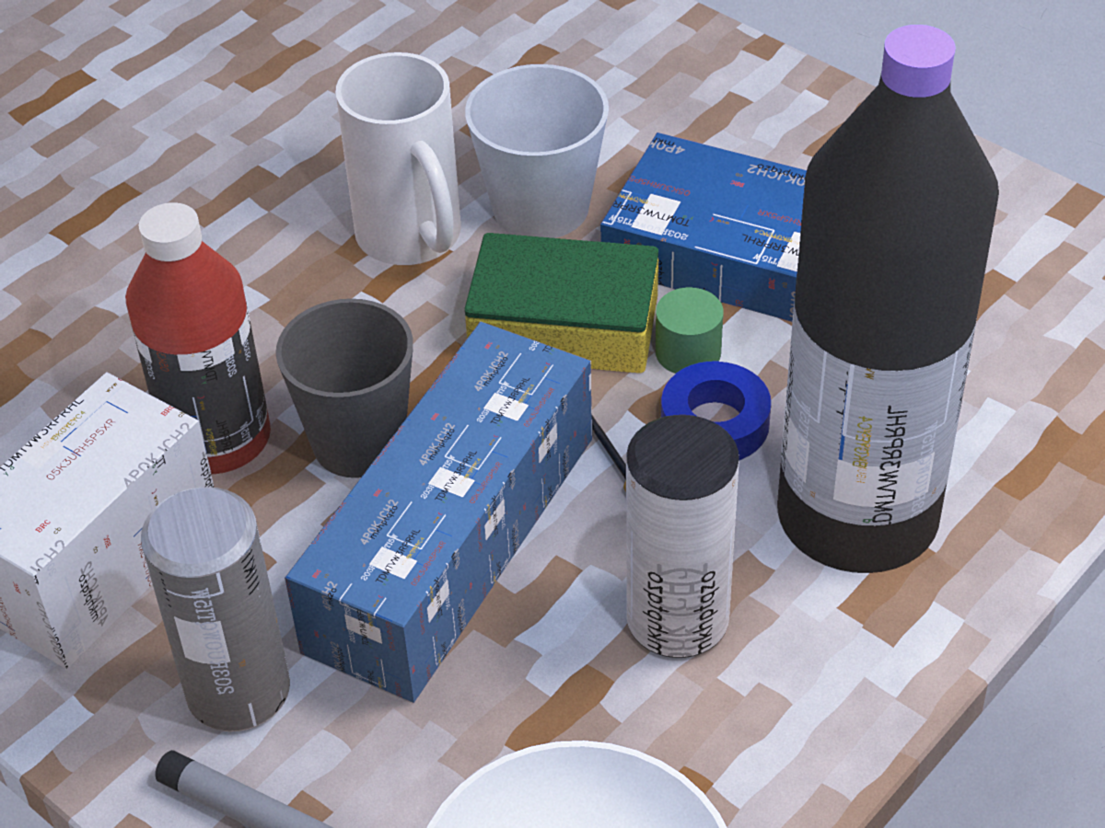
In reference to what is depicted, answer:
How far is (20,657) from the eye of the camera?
3.408 feet

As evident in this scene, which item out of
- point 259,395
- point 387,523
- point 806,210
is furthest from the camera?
point 259,395

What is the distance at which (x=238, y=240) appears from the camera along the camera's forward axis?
49.19 inches

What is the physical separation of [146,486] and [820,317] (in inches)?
13.88

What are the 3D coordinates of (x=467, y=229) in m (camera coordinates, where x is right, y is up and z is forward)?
(-0.053, 0.115, 1.250)

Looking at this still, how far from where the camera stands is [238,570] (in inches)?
36.09

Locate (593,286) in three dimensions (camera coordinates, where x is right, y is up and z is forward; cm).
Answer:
(2.4, 7.3, 115.5)

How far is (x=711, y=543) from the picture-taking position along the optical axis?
959 millimetres

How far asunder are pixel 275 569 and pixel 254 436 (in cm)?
8.5

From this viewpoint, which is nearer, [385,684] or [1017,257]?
[385,684]

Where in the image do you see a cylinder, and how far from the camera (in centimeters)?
(688, 328), 113.9 centimeters

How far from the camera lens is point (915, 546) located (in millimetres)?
1056

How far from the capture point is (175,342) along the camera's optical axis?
1.04 metres

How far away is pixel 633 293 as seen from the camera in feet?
3.77

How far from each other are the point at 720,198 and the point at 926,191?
0.33 metres

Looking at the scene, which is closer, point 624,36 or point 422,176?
point 422,176

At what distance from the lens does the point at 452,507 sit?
101.4cm

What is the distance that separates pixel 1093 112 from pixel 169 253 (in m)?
1.79
